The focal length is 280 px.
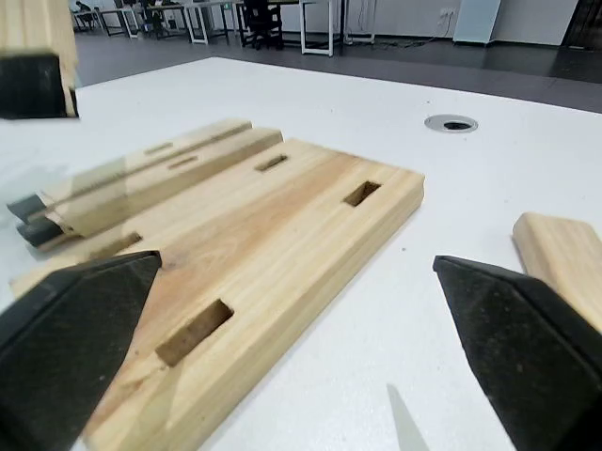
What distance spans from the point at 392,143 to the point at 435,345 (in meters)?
0.243

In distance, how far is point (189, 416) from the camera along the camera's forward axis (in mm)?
103

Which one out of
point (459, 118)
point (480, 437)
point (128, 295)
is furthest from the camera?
point (459, 118)

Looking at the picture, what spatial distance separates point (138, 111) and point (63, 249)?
1.113 ft

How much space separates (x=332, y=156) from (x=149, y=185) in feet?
0.502

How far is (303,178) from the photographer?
219mm

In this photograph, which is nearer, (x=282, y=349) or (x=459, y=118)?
(x=282, y=349)

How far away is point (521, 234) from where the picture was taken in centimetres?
18.2

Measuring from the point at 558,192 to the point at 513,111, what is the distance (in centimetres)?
19.9

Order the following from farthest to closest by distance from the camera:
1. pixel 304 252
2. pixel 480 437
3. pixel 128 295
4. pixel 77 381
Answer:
pixel 304 252
pixel 480 437
pixel 128 295
pixel 77 381

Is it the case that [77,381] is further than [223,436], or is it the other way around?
[223,436]

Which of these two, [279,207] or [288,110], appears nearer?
[279,207]

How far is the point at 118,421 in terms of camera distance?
0.325 feet

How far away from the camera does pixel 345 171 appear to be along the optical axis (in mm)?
225

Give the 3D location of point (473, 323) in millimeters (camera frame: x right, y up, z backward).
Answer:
(47, -22, -77)

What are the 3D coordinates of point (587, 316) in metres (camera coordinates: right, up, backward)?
(0.127, -0.033, -0.125)

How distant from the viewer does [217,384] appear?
4.34 inches

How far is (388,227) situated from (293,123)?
25.0 centimetres

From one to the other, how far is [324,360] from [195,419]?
0.196ft

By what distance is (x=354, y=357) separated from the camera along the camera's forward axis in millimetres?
137

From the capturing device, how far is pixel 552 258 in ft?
0.495

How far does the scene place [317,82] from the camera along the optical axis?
0.530 m

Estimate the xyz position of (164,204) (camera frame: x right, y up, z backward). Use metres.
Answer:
(-0.097, 0.027, -0.203)
